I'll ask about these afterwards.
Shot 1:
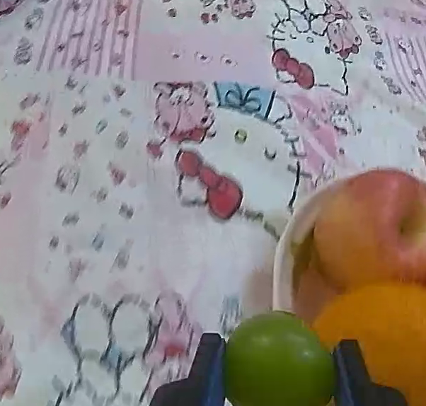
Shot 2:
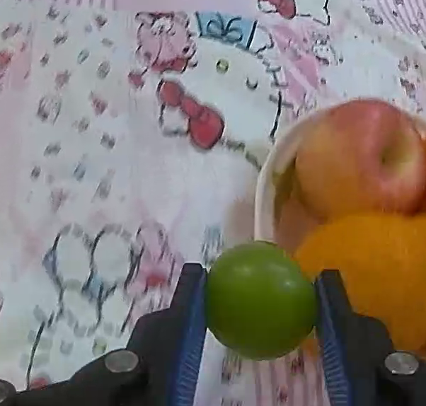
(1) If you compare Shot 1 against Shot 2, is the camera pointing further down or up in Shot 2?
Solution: Down
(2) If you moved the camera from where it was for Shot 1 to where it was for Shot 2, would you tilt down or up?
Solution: Down
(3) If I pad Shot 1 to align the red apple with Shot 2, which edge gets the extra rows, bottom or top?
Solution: Bottom
